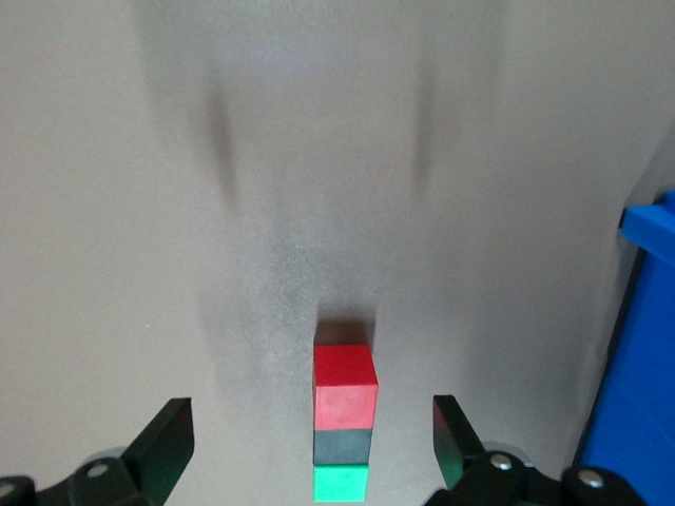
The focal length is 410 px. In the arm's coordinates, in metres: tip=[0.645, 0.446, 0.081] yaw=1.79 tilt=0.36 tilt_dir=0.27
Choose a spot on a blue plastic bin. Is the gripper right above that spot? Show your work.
Blue plastic bin: pixel (637, 369)
Spot straight below the gripper: (316, 292)
Error right in the picture: about 0.192 m
Error up in the picture: about -0.048 m
Picture right, in the arm's axes = (cos(yaw), sin(yaw)) = (cos(1.79), sin(1.79)) = (-0.217, 0.976)
Picture up, in the arm's axes = (-sin(yaw), cos(yaw)) = (-0.976, -0.217)
Move = error right * picture right + error up * picture up = 0.192 * (-0.217, 0.976) + (-0.048) * (-0.976, -0.217) = (0.005, 0.198) m
New position = tip + move = (0.645, 0.446) + (0.005, 0.198) = (0.650, 0.644) m
Distance to move = sqrt(0.005^2 + 0.198^2) = 0.198 m
Lined up (within 0.02 m)? 0.198 >= 0.02, so no
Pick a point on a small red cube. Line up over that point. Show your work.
Small red cube: pixel (345, 386)
Spot straight below the gripper: (316, 292)
Error right in the picture: about 0.015 m
Error up in the picture: about -0.038 m
Picture right, in the arm's axes = (cos(yaw), sin(yaw)) = (cos(1.79), sin(1.79)) = (-0.217, 0.976)
Picture up, in the arm's axes = (-sin(yaw), cos(yaw)) = (-0.976, -0.217)
Move = error right * picture right + error up * picture up = 0.015 * (-0.217, 0.976) + (-0.038) * (-0.976, -0.217) = (0.034, 0.023) m
New position = tip + move = (0.645, 0.446) + (0.034, 0.023) = (0.679, 0.469) m
Distance to move = sqrt(0.034^2 + 0.023^2) = 0.041 m
Lined up before the move (within 0.02 m)? 0.041 >= 0.02, so no
